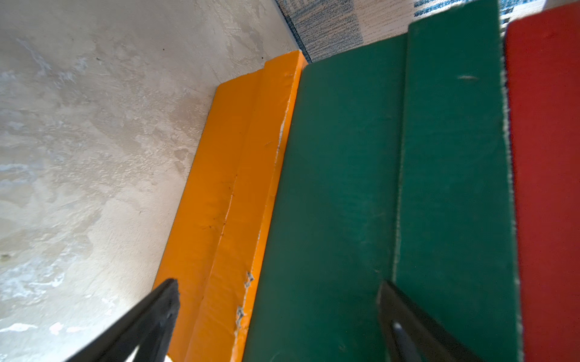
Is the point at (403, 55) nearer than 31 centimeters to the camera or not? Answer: Yes
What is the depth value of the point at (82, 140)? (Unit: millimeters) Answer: Around 151 millimeters
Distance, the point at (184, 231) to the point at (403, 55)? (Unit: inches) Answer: Around 8.4 inches
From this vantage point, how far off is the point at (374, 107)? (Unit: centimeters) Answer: Around 12.6 centimeters
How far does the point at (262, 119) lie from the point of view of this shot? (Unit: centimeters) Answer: Around 17.5 centimeters
